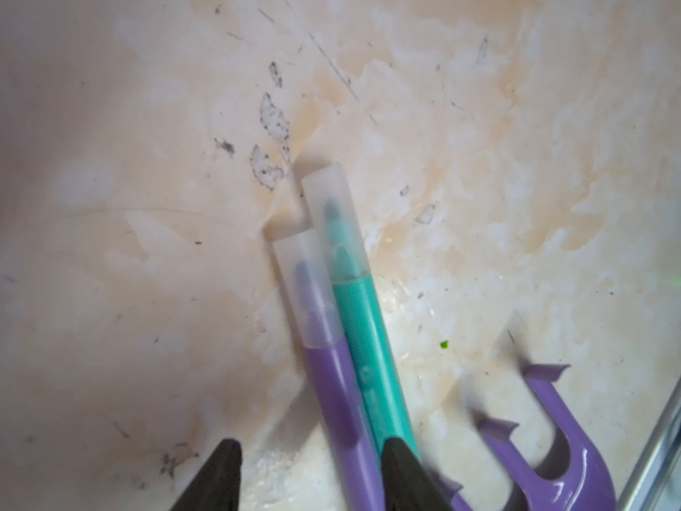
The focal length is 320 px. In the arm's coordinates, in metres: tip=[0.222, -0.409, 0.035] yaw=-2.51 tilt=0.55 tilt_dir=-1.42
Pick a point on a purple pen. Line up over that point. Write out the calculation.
Purple pen: pixel (334, 389)
Spot straight below the gripper: (292, 424)
Offset right in the picture ≈ 0.012 m
Offset up in the picture ≈ 0.015 m
Picture right, in the arm's axes = (cos(yaw), sin(yaw)) = (cos(-2.51), sin(-2.51)) = (-0.807, -0.590)
Picture up, in the arm's axes = (-sin(yaw), cos(yaw)) = (0.590, -0.807)
Move = offset right × picture right + offset up × picture up = 0.012 × (-0.807, -0.590) + 0.015 × (0.590, -0.807) = (-0.001, -0.019) m
Goal = tip + move = (0.222, -0.409) + (-0.001, -0.019) = (0.221, -0.428) m
Length of the move = √((-0.001)² + (-0.019)²) = 0.019 m
Lined up to begin with (within 0.02 m)? 0.019 < 0.02, so yes
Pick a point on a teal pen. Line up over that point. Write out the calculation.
Teal pen: pixel (372, 349)
Spot straight below the gripper: (292, 424)
Offset right in the picture ≈ 0.024 m
Offset up in the picture ≈ 0.027 m
Picture right, in the arm's axes = (cos(yaw), sin(yaw)) = (cos(-2.51), sin(-2.51)) = (-0.807, -0.590)
Picture up, in the arm's axes = (-sin(yaw), cos(yaw)) = (0.590, -0.807)
Move = offset right × picture right + offset up × picture up = 0.024 × (-0.807, -0.590) + 0.027 × (0.590, -0.807) = (-0.003, -0.036) m
Goal = tip + move = (0.222, -0.409) + (-0.003, -0.036) = (0.219, -0.445) m
Length of the move = √((-0.003)² + (-0.036)²) = 0.036 m
Lined up to begin with (within 0.02 m)? 0.036 ≥ 0.02, so no
